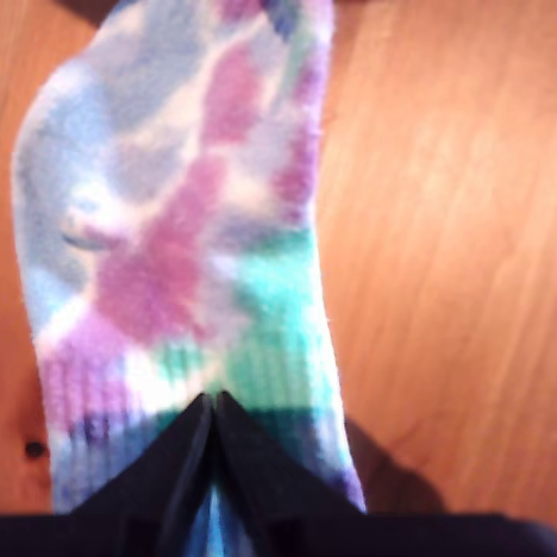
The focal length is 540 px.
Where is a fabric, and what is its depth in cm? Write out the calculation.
Position in the image: (164, 163)
Endpoints: (22, 267), (316, 249)
Span in the image = √((316 - 22)² + (267 - 249)²) = 295 px
True span ≈ 7.4 cm
Depth = focal length · true span / span in the image = 540 · 7.4 / 295 = 13.5 cm
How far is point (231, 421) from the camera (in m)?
0.112
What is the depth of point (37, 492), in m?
0.146
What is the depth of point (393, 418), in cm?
11.9
